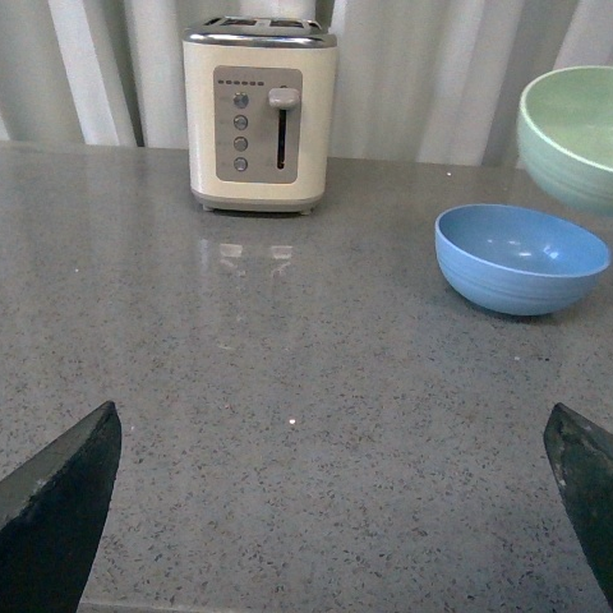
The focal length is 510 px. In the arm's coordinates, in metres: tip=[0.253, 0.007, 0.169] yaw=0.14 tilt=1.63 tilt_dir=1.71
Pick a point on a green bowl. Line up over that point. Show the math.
Green bowl: pixel (603, 147)
Going straight down, the gripper lands: below the image
Error right in the image ~ 0.251 m
Error up in the image ~ 0.340 m
Image right, in the arm's axes = (cos(yaw), sin(yaw)) = (cos(0.14), sin(0.14)) = (0.990, 0.140)
Image up, in the arm's axes = (-sin(yaw), cos(yaw)) = (-0.140, 0.990)
Move = error right * image right + error up * image up = 0.251 * (0.990, 0.140) + 0.340 * (-0.140, 0.990) = (0.201, 0.372) m
New position = tip + move = (0.253, 0.007) + (0.201, 0.372) = (0.454, 0.379) m
Length of the move = sqrt(0.201**2 + 0.372**2) = 0.423 m
Lined up before the move (within 0.02 m)? 0.423 >= 0.02, so no
